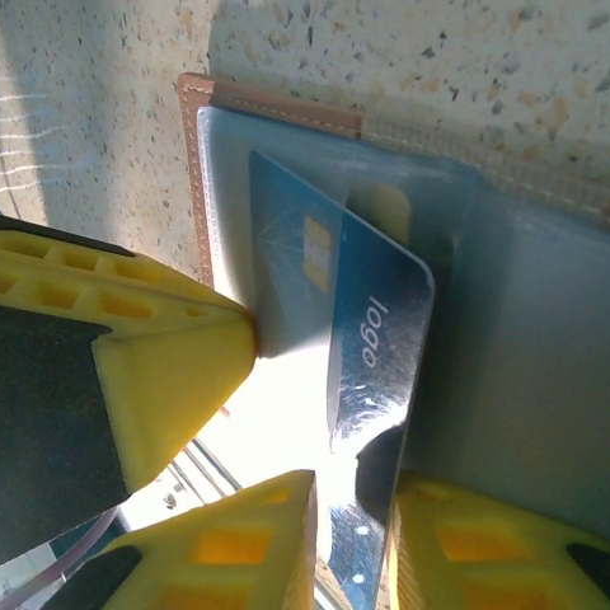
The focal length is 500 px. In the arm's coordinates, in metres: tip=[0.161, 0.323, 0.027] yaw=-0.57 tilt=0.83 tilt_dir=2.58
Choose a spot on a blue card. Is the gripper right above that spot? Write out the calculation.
Blue card: at (360, 329)
Going straight down, the gripper lands at: (364, 484)
Gap right in the image ≈ -0.002 m
Gap up in the image ≈ 0.032 m
Image right, in the arm's axes = (cos(yaw), sin(yaw)) = (cos(-0.57), sin(-0.57)) = (0.842, -0.540)
Image up, in the arm's axes = (-sin(yaw), cos(yaw)) = (0.540, 0.842)
Move = gap right * image right + gap up * image up = -0.002 * (0.842, -0.540) + 0.032 * (0.540, 0.842) = (0.016, 0.028) m
New position = tip + move = (0.161, 0.323) + (0.016, 0.028) = (0.177, 0.351) m
Length of the move = sqrt(0.016^2 + 0.028^2) = 0.032 m
Lined up (within 0.02 m)? 0.032 >= 0.02, so no
